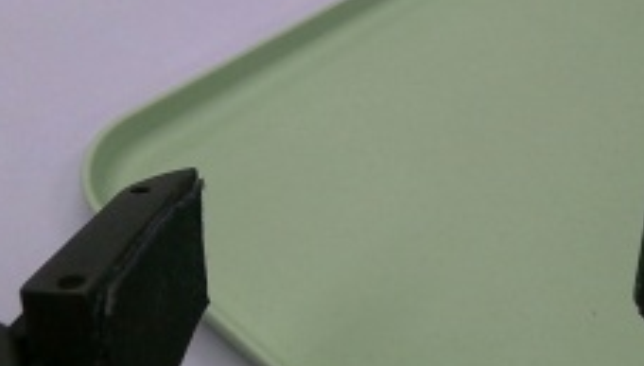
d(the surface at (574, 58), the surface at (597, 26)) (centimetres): 4
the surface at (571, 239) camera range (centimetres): 22
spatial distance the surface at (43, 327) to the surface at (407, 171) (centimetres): 18
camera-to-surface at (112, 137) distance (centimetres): 22
